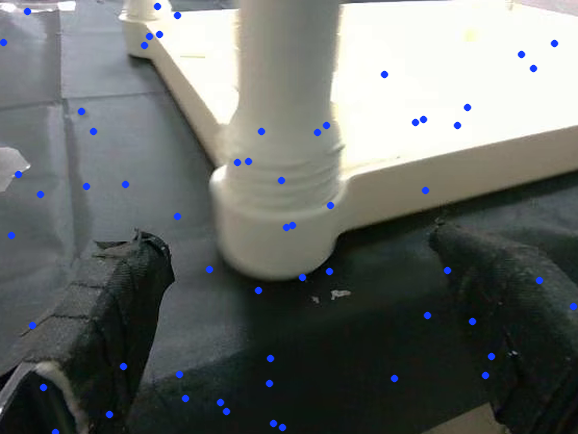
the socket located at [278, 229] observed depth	16.6 centimetres.
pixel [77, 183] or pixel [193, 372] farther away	Pixel [77, 183].
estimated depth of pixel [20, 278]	17.8 centimetres.
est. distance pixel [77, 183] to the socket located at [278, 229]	13.9 centimetres.
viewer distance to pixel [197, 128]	28.5 centimetres.
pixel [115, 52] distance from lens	43.2 centimetres.
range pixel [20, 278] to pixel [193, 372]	9.0 centimetres.
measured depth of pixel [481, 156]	20.7 centimetres.
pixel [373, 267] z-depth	19.4 centimetres.
